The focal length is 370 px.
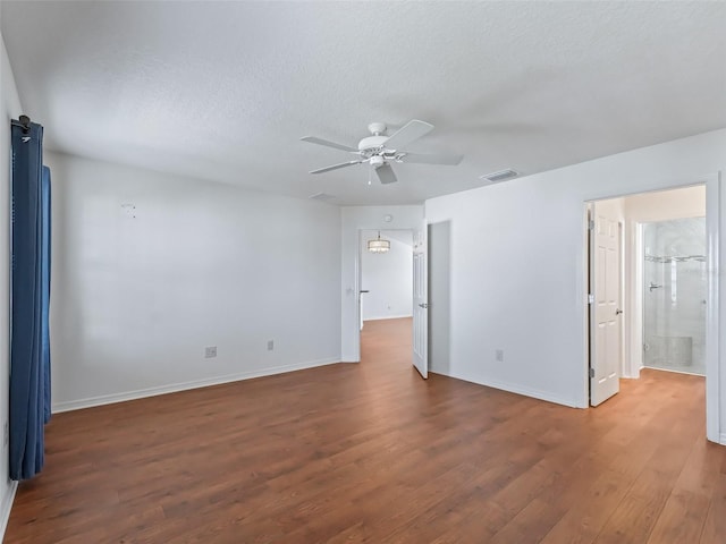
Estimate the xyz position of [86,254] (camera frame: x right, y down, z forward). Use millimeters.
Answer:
(-2804, -178, 3734)

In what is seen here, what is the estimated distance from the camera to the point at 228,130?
115 inches

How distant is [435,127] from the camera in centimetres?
276

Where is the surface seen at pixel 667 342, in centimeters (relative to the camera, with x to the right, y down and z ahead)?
(434, 101, 524)

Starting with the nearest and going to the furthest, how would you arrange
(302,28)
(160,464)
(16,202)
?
1. (302,28)
2. (16,202)
3. (160,464)

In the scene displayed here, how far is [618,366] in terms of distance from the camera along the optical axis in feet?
14.1

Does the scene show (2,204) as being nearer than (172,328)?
Yes

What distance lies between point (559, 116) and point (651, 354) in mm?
4579

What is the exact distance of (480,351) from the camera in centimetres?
462

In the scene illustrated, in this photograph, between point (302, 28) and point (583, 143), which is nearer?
point (302, 28)

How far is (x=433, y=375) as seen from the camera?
5.03m

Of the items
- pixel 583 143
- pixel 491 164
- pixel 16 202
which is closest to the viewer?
pixel 16 202

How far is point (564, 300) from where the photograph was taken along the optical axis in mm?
3834

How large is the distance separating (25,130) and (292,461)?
268cm

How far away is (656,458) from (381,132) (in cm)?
308

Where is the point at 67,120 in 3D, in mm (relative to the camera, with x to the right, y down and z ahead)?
(-2251, -1154, 2803)

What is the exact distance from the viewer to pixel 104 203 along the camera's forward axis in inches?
151

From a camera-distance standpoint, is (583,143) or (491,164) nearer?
(583,143)

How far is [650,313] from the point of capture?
539 cm

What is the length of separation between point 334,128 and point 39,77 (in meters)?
1.81

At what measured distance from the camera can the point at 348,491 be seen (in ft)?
7.41

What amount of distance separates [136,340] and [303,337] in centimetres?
213

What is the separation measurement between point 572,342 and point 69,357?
5.04 meters
